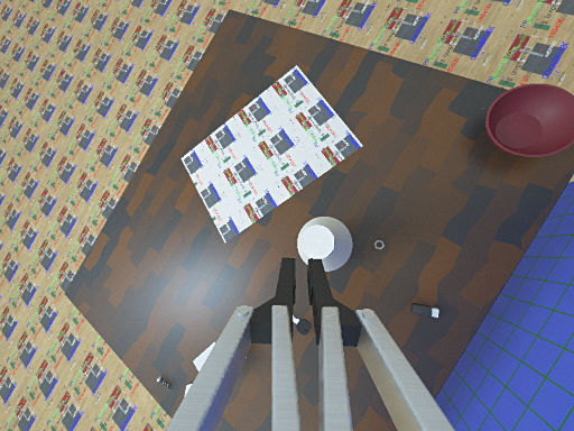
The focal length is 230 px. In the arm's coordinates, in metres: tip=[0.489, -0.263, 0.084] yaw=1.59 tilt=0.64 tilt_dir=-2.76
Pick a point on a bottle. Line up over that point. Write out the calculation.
Bottle: at (324, 242)
Where the gripper would land if it went straight down: (321, 259)
Offset right in the picture ≈ 0.005 m
Offset up in the picture ≈ 0.016 m
Picture right, in the arm's axes = (cos(yaw), sin(yaw)) = (cos(1.59), sin(1.59)) = (-0.019, 1.000)
Picture up, in the arm's axes = (-sin(yaw), cos(yaw)) = (-1.000, -0.019)
Move = offset right × picture right + offset up × picture up = 0.005 × (-0.019, 1.000) + 0.016 × (-1.000, -0.019) = (-0.016, 0.005) m
New position = tip + move = (0.489, -0.263) + (-0.016, 0.005) = (0.473, -0.258) m
Distance to move = √((-0.016)² + 0.005²) = 0.017 m
Lined up before moving (within 0.02 m)? 0.017 < 0.02, so yes
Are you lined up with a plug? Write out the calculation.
Plug: at (424, 310)
Where the gripper would land if it went straight down: (321, 259)
Offset right in the picture ≈ 0.122 m
Offset up in the picture ≈ -0.069 m
Picture right, in the arm's axes = (cos(yaw), sin(yaw)) = (cos(1.59), sin(1.59)) = (-0.019, 1.000)
Picture up, in the arm's axes = (-sin(yaw), cos(yaw)) = (-1.000, -0.019)
Move = offset right × picture right + offset up × picture up = 0.122 × (-0.019, 1.000) + (-0.069) × (-1.000, -0.019) = (0.067, 0.123) m
New position = tip + move = (0.489, -0.263) + (0.067, 0.123) = (0.556, -0.140) m
Distance to move = √(0.067² + 0.123²) = 0.140 m
Lined up (within 0.02 m)? 0.140 ≥ 0.02, so no
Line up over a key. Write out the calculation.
Key: at (302, 326)
Where the gripper would land if it went straight down: (321, 259)
Offset right in the picture ≈ -0.050 m
Offset up in the picture ≈ -0.111 m
Picture right, in the arm's axes = (cos(yaw), sin(yaw)) = (cos(1.59), sin(1.59)) = (-0.019, 1.000)
Picture up, in the arm's axes = (-sin(yaw), cos(yaw)) = (-1.000, -0.019)
Move = offset right × picture right + offset up × picture up = -0.050 × (-0.019, 1.000) + (-0.111) × (-1.000, -0.019) = (0.112, -0.048) m
New position = tip + move = (0.489, -0.263) + (0.112, -0.048) = (0.601, -0.311) m
Distance to move = √(0.112² + (-0.048)²) = 0.122 m
Lined up before moving (within 0.02 m)? 0.122 ≥ 0.02, so no
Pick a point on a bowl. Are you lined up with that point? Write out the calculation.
Bowl: at (531, 120)
Where the gripper would land if it went straight down: (321, 259)
Offset right in the picture ≈ 0.273 m
Offset up in the picture ≈ 0.192 m
Picture right, in the arm's axes = (cos(yaw), sin(yaw)) = (cos(1.59), sin(1.59)) = (-0.019, 1.000)
Picture up, in the arm's axes = (-sin(yaw), cos(yaw)) = (-1.000, -0.019)
Move = offset right × picture right + offset up × picture up = 0.273 × (-0.019, 1.000) + 0.192 × (-1.000, -0.019) = (-0.197, 0.269) m
New position = tip + move = (0.489, -0.263) + (-0.197, 0.269) = (0.292, 0.006) m
Distance to move = √((-0.197)² + 0.269²) = 0.333 m
Lined up (within 0.02 m)? 0.333 ≥ 0.02, so no
